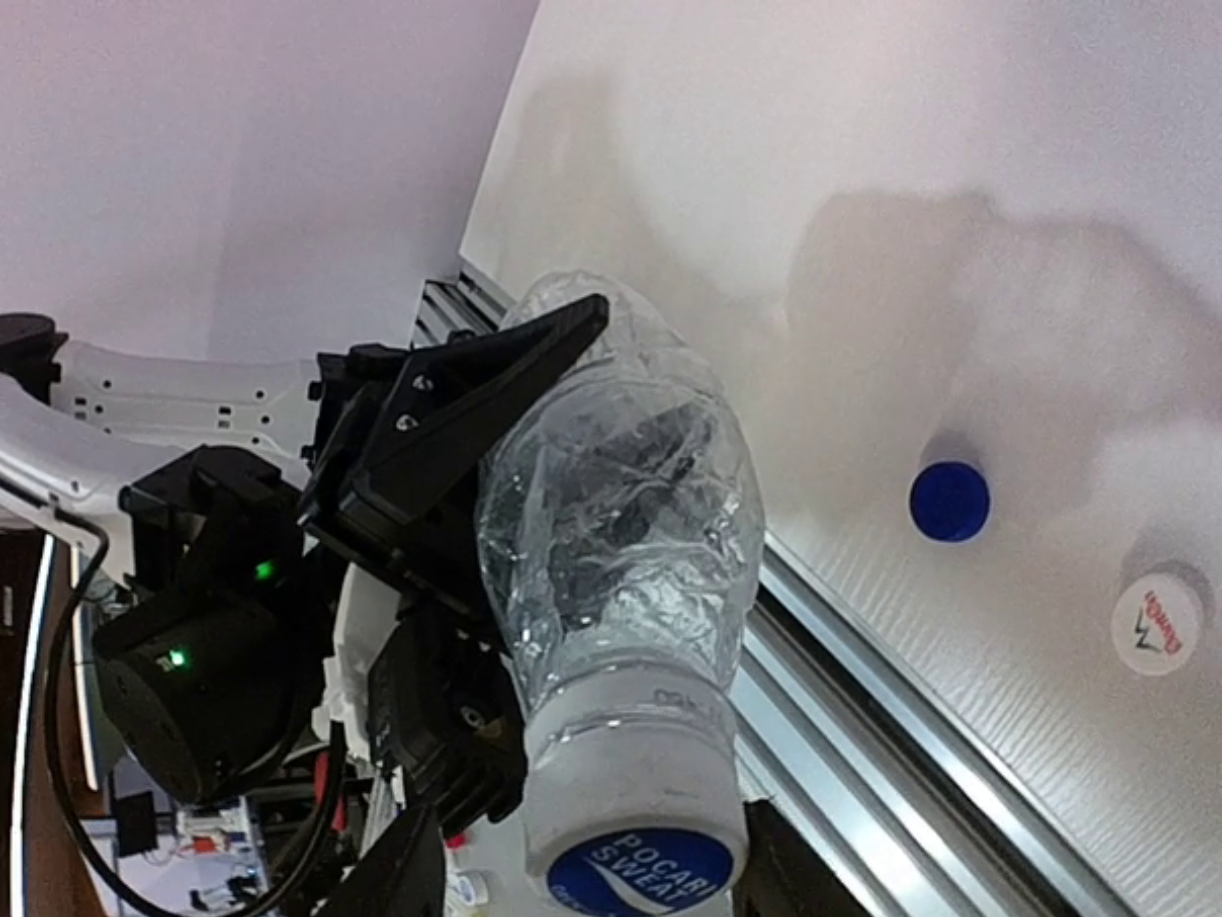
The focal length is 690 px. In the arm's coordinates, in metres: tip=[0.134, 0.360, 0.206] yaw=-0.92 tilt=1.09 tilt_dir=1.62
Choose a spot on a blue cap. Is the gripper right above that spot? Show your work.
Blue cap: at (949, 490)
Where the gripper would land: (1057, 652)
Error right in the picture ≈ -0.040 m
Error up in the picture ≈ 0.060 m
Picture right, in the arm's axes = (cos(yaw), sin(yaw)) = (cos(-0.92), sin(-0.92)) = (0.606, -0.796)
Picture up, in the arm's axes = (-sin(yaw), cos(yaw)) = (0.796, 0.606)
Move = error right · picture right + error up · picture up = -0.040 · (0.606, -0.796) + 0.060 · (0.796, 0.606) = (0.024, 0.068) m
New position = tip + move = (0.134, 0.360) + (0.024, 0.068) = (0.158, 0.428) m
Distance to move = √(0.024² + 0.068²) = 0.072 m
Lined up (within 0.02 m)? 0.072 ≥ 0.02, so no
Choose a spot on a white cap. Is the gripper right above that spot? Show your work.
White cap: at (630, 810)
Where the gripper would land: (1057, 652)
Error right in the picture ≈ 0.020 m (measured in the arm's xy plane; from this camera angle, the point appears left of the landing spot)
Error up in the picture ≈ 0.013 m (measured in the arm's xy plane; from this camera angle, the point appears below the landing spot)
Picture right, in the arm's axes = (cos(yaw), sin(yaw)) = (cos(-0.92), sin(-0.92)) = (0.606, -0.796)
Picture up, in the arm's axes = (-sin(yaw), cos(yaw)) = (0.796, 0.606)
Move = error right · picture right + error up · picture up = 0.020 · (0.606, -0.796) + 0.013 · (0.796, 0.606) = (0.022, -0.008) m
New position = tip + move = (0.134, 0.360) + (0.022, -0.008) = (0.156, 0.352) m
Distance to move = √(0.022² + (-0.008)²) = 0.023 m
Lined up (within 0.02 m)? 0.023 ≥ 0.02, so no
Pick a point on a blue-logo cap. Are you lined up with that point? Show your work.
Blue-logo cap: at (652, 871)
Where the gripper would land: (1057, 652)
Error right in the picture ≈ 0.019 m (measured in the arm's xy plane; from this camera angle, the point appears left of the landing spot)
Error up in the picture ≈ 0.003 m
Picture right, in the arm's axes = (cos(yaw), sin(yaw)) = (cos(-0.92), sin(-0.92)) = (0.606, -0.796)
Picture up, in the arm's axes = (-sin(yaw), cos(yaw)) = (0.796, 0.606)
Move = error right · picture right + error up · picture up = 0.019 · (0.606, -0.796) + 0.003 · (0.796, 0.606) = (0.014, -0.013) m
New position = tip + move = (0.134, 0.360) + (0.014, -0.013) = (0.148, 0.347) m
Distance to move = √(0.014² + (-0.013)²) = 0.019 m
Lined up (within 0.02 m)? 0.019 < 0.02, so yes
